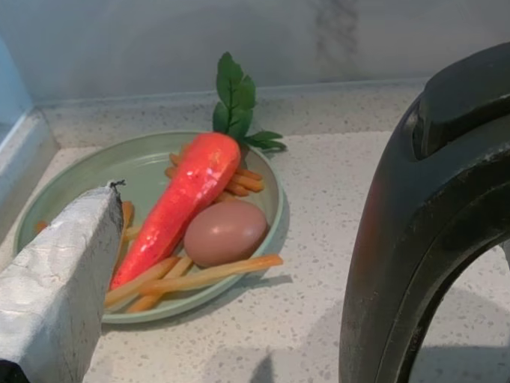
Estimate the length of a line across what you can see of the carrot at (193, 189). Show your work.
Actual size ≈ 12.1 cm
Edges: (144, 271), (226, 135)
Apparent size = √((226 - 144)² + (271 - 135)²) = 159 px
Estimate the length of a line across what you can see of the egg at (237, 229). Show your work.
Actual size ≈ 5.8 cm
Edges: (184, 242), (266, 222)
Apparent size = √((266 - 184)² + (242 - 222)²) = 84 px
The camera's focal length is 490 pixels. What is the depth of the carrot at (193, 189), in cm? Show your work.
Distance = focal length · actual size / apparent size = 490 · 12.1 / 159 = 37.3 cm
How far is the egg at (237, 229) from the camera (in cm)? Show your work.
Distance = focal length · actual size / apparent size = 490 · 5.8 / 84 = 33.8 cm
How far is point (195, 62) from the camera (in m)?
0.431
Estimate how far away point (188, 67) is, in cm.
43.5
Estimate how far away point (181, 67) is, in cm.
43.4
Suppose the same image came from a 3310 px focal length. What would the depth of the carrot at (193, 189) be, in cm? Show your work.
Distance = focal length · actual size / apparent size = 3310 · 12.1 / 159 = 251.9 cm
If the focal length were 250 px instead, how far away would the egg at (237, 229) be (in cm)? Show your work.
Distance = focal length · actual size / apparent size = 250 · 5.8 / 84 = 17.3 cm
